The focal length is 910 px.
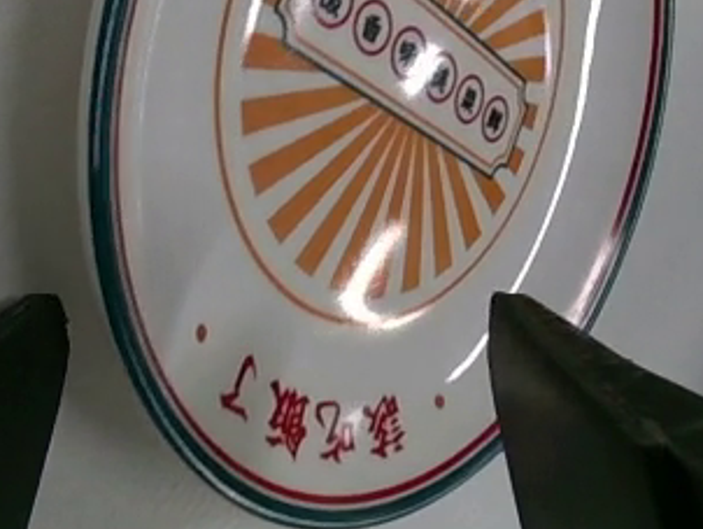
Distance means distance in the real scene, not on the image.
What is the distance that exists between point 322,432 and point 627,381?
10.0cm

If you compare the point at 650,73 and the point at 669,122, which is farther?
the point at 669,122

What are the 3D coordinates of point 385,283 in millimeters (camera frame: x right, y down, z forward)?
(7, 4, 206)

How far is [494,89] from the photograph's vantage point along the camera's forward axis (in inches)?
8.57

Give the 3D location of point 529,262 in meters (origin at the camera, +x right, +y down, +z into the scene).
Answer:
(0.048, -0.001, 0.250)

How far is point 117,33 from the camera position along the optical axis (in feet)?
0.415

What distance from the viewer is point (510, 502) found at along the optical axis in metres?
0.283

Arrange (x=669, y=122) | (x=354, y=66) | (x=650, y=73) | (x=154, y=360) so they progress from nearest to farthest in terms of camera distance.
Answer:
1. (x=154, y=360)
2. (x=354, y=66)
3. (x=650, y=73)
4. (x=669, y=122)

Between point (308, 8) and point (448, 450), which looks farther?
point (448, 450)

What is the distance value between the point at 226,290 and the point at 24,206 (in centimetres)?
4.4

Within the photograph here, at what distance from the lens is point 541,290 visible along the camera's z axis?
0.253m

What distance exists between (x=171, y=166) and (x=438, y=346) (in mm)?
97

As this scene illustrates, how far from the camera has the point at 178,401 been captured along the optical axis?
15.7 centimetres

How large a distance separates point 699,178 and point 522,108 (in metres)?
0.127

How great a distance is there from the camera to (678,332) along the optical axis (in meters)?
0.348

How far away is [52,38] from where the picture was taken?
134 millimetres

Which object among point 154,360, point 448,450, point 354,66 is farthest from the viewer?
point 448,450

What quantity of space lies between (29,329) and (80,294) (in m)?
0.018

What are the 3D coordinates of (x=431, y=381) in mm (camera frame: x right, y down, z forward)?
(19, 28, 225)

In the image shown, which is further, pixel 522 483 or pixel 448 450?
pixel 448 450

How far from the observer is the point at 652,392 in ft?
0.330

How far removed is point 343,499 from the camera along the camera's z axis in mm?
197

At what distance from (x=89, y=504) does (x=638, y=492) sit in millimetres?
109
